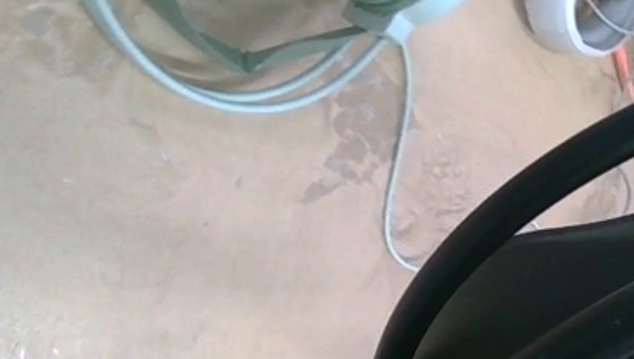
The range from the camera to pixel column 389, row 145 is 54.8 cm.
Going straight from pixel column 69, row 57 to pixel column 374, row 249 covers 25.8 cm.
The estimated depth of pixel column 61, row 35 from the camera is 38.5 cm.
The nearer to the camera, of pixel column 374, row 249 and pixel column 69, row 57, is pixel column 69, row 57.
